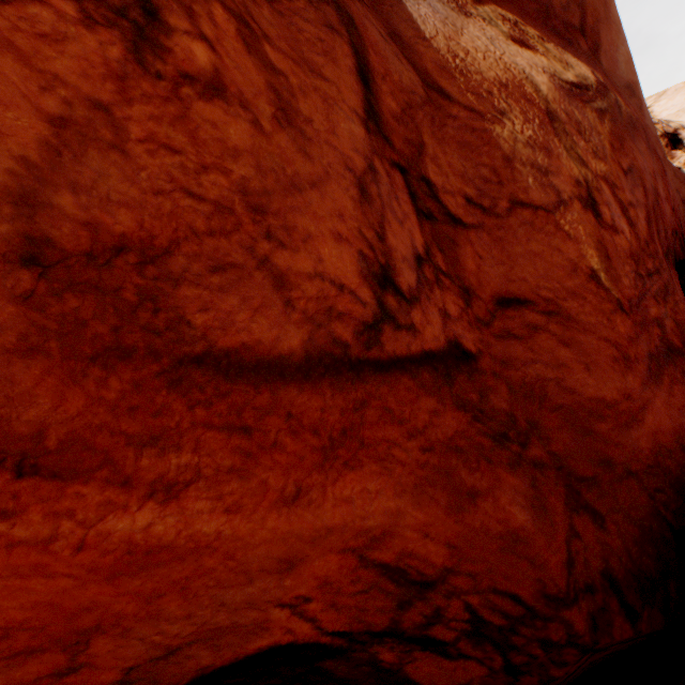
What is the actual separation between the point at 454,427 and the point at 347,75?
2511 mm

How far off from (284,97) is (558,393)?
3008 mm

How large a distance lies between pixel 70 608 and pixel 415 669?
2808mm

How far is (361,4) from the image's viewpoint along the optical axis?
2.78 m

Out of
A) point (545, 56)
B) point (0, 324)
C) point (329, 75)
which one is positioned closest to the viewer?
point (0, 324)

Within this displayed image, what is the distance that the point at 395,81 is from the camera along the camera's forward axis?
2711 mm

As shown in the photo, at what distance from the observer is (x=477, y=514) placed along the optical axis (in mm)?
2367

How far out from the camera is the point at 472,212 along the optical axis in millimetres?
3021

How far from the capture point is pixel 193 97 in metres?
1.36

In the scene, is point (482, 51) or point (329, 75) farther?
point (482, 51)

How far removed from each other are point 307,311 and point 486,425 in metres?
1.83

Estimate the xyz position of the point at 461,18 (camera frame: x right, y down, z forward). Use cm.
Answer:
(130, -352, 372)

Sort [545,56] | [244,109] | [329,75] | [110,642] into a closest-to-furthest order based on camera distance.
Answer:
1. [244,109]
2. [110,642]
3. [329,75]
4. [545,56]

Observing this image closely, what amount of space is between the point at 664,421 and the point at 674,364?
2.34 feet

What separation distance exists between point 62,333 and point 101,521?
0.74 metres

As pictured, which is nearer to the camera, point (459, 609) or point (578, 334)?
point (459, 609)

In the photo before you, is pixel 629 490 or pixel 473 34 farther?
pixel 473 34

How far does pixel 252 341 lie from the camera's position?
59.8 inches

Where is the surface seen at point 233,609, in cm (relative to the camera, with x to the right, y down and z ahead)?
(-64, 158, 202)

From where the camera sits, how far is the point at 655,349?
347 centimetres

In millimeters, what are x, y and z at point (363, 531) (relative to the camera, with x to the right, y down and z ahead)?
(127, 1153, 2090)

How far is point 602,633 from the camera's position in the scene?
9.45 feet

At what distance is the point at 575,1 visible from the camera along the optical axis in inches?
216
